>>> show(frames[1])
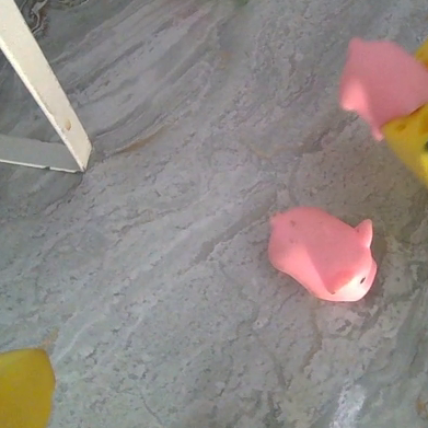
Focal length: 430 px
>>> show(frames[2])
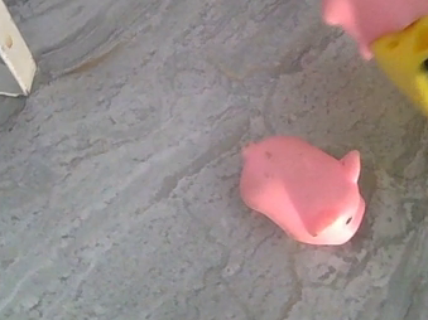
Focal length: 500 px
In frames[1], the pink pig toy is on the right.
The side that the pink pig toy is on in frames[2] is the right.
